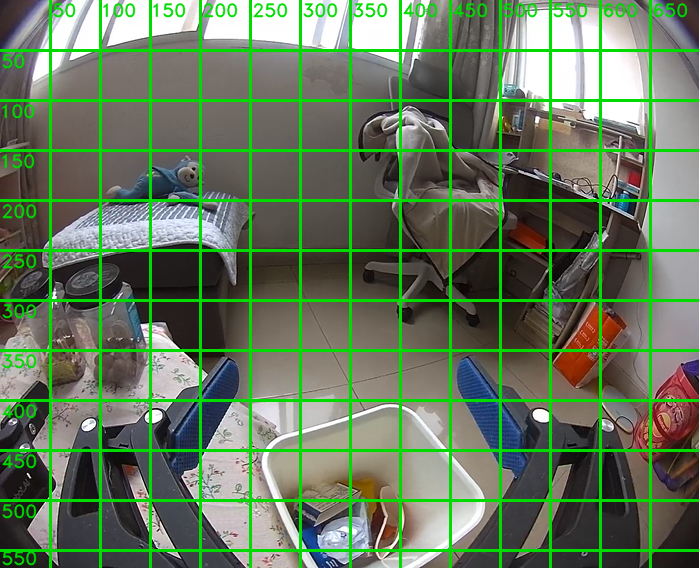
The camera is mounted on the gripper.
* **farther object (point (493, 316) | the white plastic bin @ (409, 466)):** Point (493, 316).
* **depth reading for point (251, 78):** 81 centimetres.
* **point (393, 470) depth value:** 38 centimetres.
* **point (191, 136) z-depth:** 83 centimetres.
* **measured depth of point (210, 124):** 84 centimetres.
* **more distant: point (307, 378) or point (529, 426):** Point (307, 378).
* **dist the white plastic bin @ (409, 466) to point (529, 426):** 38 centimetres.
